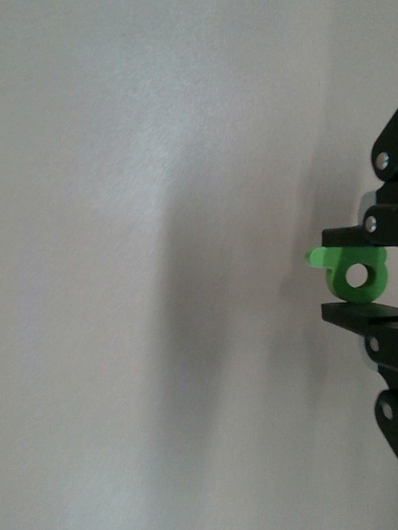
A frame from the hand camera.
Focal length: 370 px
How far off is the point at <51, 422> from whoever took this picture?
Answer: About 0.190 m.
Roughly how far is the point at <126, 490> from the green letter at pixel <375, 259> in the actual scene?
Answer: About 0.169 m.
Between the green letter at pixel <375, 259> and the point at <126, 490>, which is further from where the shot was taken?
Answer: The point at <126, 490>.
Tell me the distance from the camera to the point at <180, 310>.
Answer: About 0.189 m.
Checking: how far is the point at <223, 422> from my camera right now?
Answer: About 0.196 m.
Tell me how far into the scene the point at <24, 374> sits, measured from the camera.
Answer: About 0.187 m.
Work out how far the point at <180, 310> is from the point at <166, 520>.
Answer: About 0.112 m.
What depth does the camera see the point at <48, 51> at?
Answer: About 0.172 m.
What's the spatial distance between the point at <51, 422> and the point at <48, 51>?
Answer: About 0.182 m.
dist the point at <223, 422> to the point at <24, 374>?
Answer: About 0.104 m.
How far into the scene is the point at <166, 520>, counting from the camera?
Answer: About 0.199 m.
